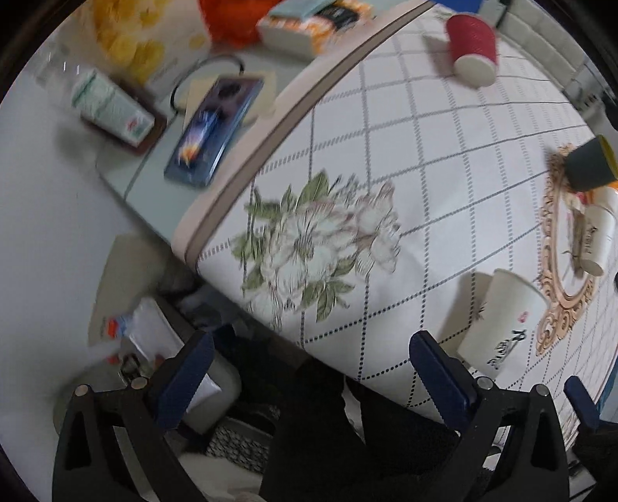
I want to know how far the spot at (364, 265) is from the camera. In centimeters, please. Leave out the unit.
21.3
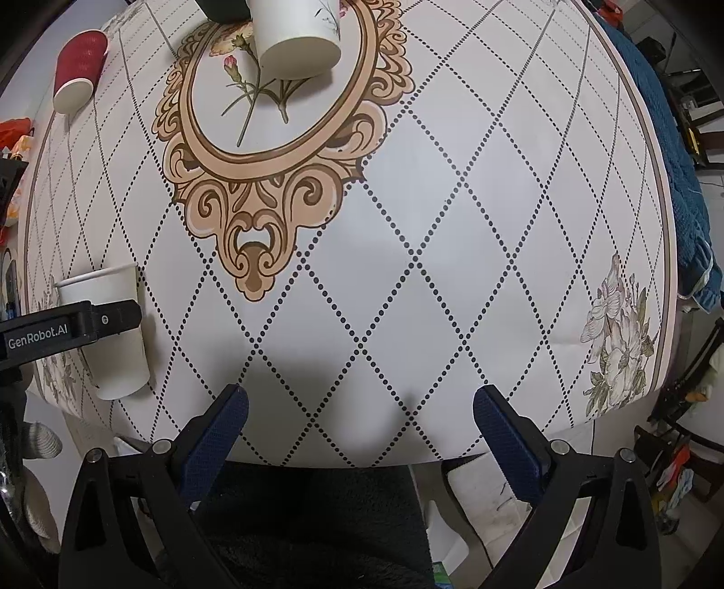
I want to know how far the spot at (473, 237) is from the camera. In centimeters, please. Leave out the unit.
16.3
